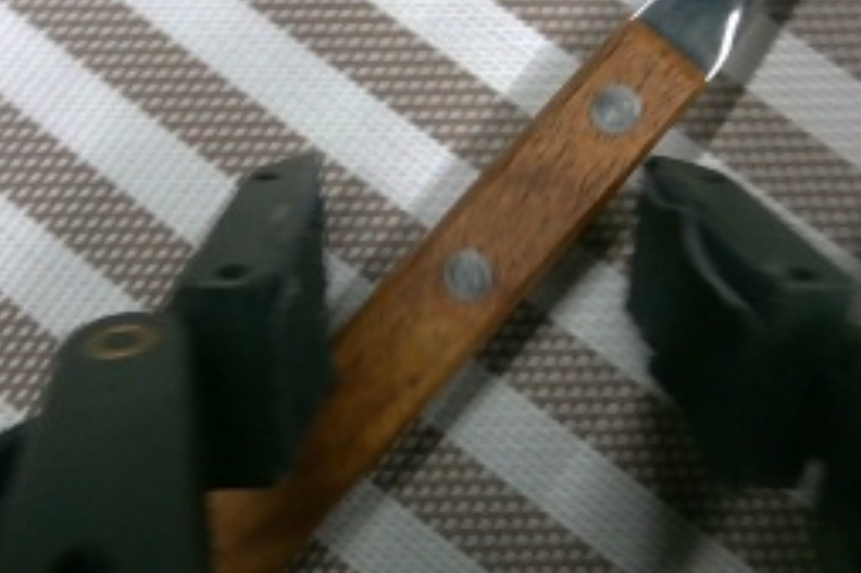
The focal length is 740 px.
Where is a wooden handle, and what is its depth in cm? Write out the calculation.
Position in the image: (418, 330)
Edges: (387, 278), (471, 352)
Apparent size = sqrt((471 - 387)^2 + (352 - 278)^2) = 112 px
Actual size: about 1.4 cm
Distance = focal length * actual size / apparent size = 740 * 1.4 / 112 = 9.2 cm
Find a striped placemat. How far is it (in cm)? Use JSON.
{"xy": [38, 32], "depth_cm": 11.5}
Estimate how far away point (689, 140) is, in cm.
11.0
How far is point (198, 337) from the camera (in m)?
0.071
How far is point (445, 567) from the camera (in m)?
0.102
